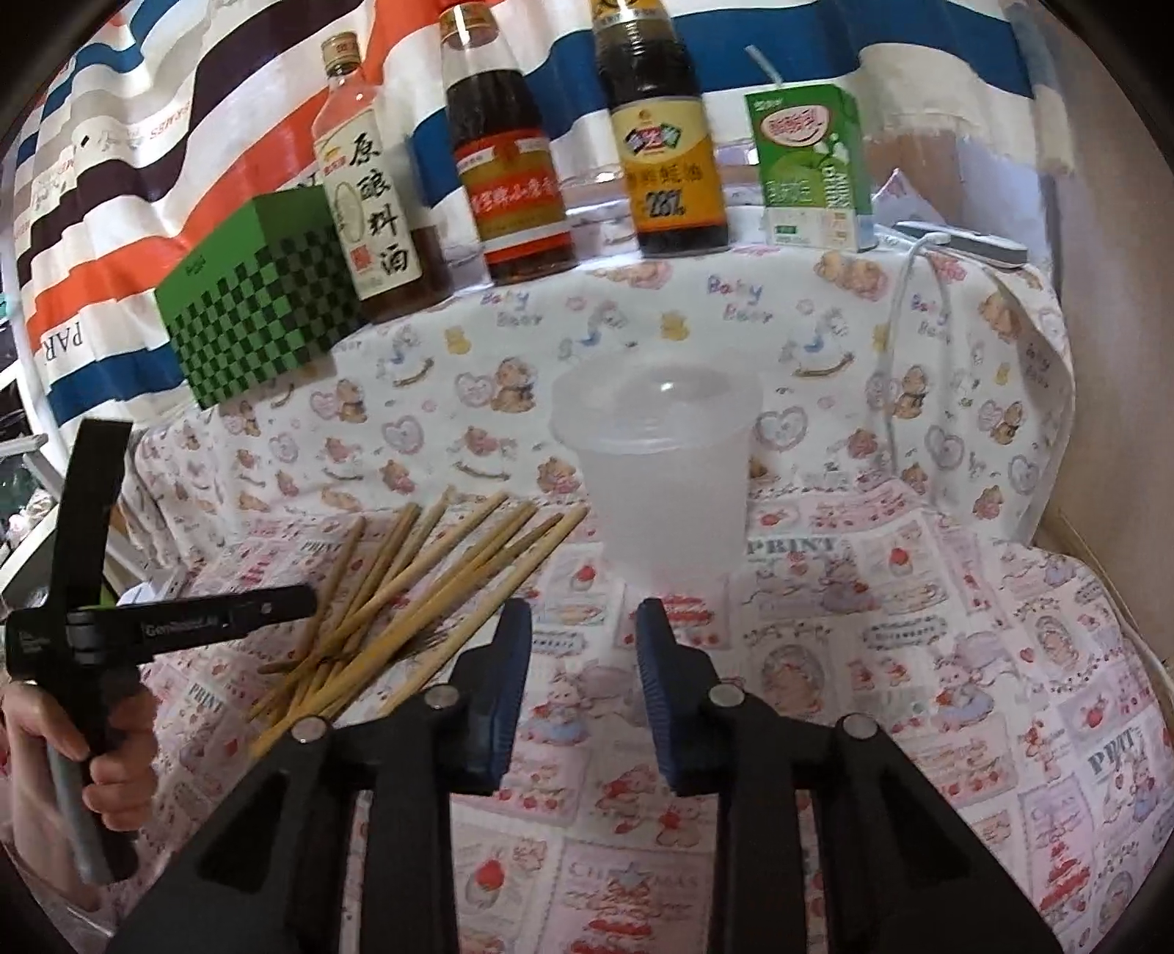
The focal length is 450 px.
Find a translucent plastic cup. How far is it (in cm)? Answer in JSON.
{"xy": [658, 425], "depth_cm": 16.3}
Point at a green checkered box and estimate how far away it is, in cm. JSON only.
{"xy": [263, 296], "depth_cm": 22.7}
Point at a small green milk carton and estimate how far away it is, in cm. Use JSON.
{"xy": [808, 140], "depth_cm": 17.2}
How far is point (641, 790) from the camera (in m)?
0.138
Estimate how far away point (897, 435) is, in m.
0.246
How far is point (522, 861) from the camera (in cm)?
12.0
